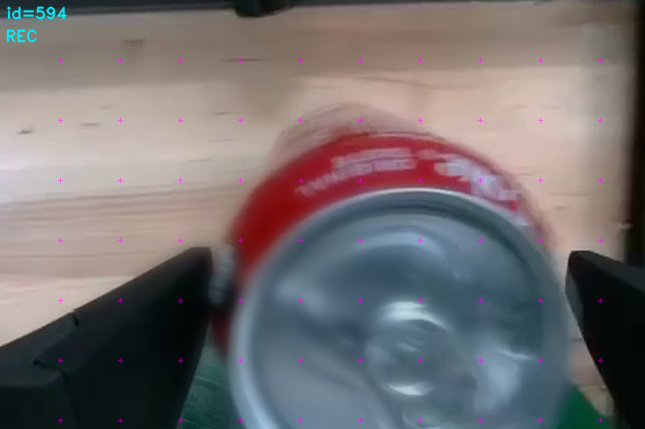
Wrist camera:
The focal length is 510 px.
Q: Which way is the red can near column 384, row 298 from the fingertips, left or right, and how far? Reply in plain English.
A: Roughly 0.5 centimeters to the left.
